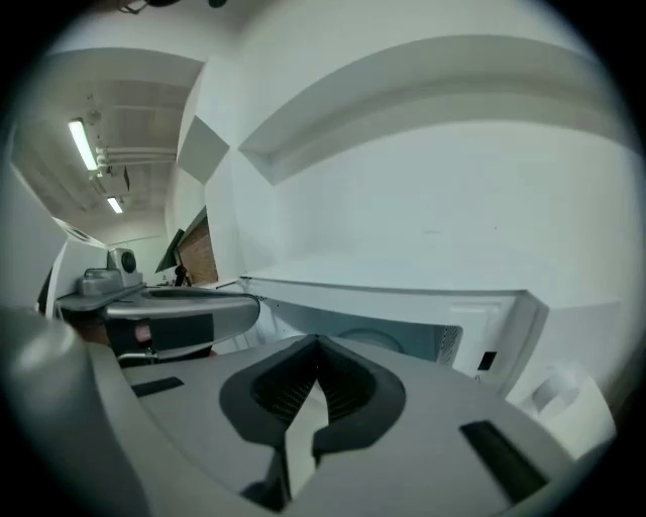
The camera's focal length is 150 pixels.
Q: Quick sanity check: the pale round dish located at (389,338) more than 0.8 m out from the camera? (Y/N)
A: N.
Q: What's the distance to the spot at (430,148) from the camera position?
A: I'd say 0.300 m.
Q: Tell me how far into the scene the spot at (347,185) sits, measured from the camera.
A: Approximately 0.452 m.
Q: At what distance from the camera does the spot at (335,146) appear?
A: Maybe 0.443 m.
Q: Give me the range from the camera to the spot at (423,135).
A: 0.299 m.
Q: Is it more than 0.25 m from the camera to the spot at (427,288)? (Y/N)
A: N.
